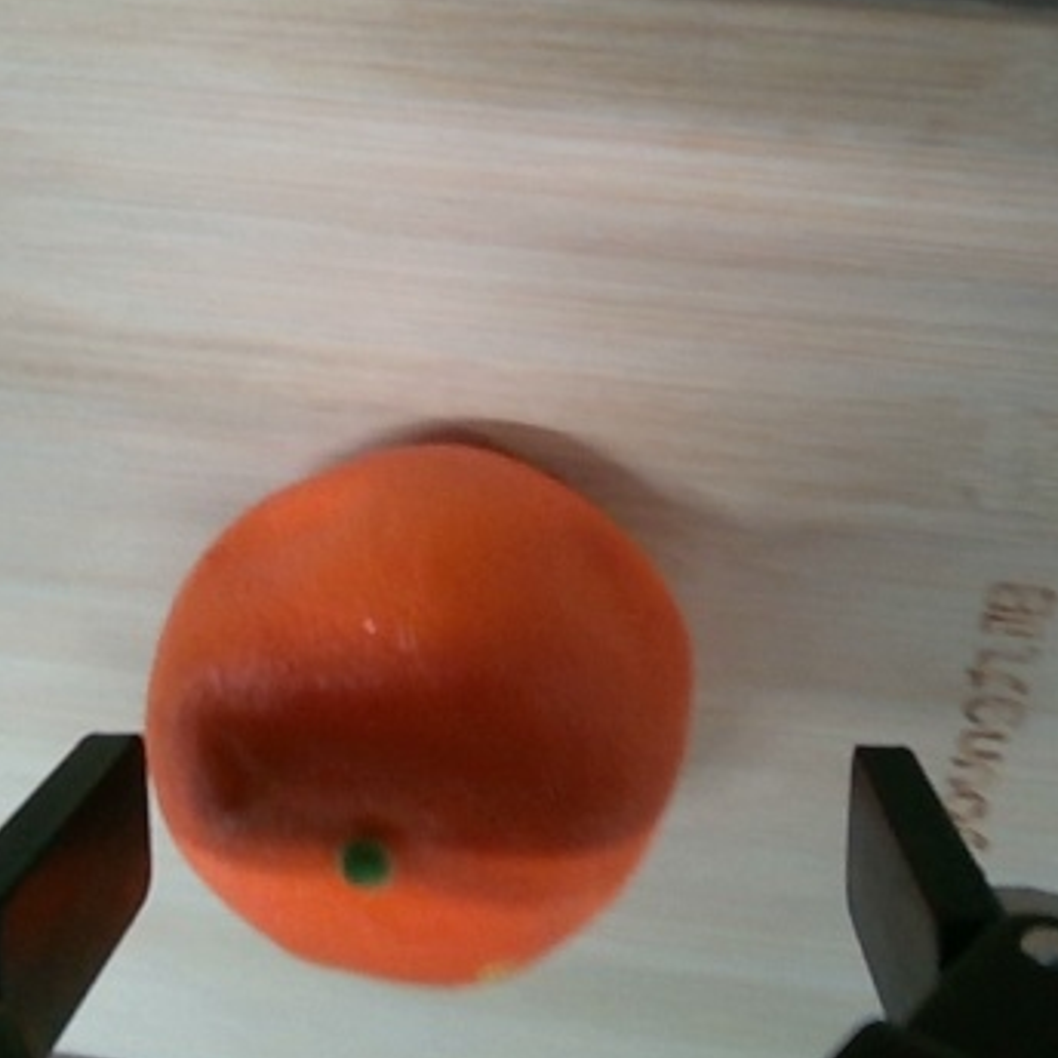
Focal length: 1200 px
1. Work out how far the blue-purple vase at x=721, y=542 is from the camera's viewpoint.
can't see any blue-purple vase
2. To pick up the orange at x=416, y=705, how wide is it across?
7.4 centimetres
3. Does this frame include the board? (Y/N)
Y
